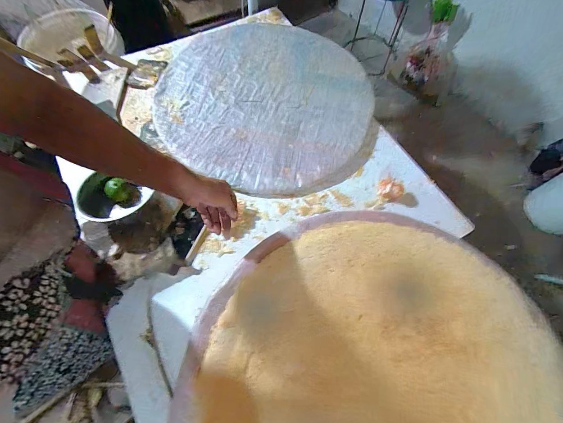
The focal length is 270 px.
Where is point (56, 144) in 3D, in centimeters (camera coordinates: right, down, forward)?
(-29.5, -8.8, 35.7)

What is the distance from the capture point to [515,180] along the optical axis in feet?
4.88

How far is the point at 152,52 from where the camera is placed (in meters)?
0.86

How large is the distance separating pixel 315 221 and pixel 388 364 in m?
0.30

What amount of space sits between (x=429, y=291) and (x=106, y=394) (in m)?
1.20

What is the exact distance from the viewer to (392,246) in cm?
54.8

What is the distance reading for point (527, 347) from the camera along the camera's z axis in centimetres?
48.1

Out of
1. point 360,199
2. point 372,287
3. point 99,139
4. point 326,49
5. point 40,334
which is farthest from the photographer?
point 326,49

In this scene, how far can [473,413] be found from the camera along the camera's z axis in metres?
0.46

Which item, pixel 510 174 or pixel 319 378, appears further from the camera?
pixel 510 174

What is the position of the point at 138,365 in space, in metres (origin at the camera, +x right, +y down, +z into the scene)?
(-0.267, 0.287, 0.509)

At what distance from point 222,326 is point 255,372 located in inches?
3.79

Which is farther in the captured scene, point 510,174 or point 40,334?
point 510,174

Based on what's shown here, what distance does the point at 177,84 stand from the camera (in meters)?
0.79

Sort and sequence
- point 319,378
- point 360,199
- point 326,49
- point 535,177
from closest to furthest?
point 319,378 → point 360,199 → point 326,49 → point 535,177

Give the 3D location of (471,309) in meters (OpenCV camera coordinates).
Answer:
(0.349, 0.179, 0.501)

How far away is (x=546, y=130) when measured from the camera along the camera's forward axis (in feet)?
4.64

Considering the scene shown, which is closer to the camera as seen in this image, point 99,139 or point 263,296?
point 99,139

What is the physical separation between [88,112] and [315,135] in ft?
1.61

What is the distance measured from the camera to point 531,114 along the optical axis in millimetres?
1461

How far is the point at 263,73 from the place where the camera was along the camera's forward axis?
2.692ft

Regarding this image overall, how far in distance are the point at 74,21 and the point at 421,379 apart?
1.52 metres

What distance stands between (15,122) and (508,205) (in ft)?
6.57
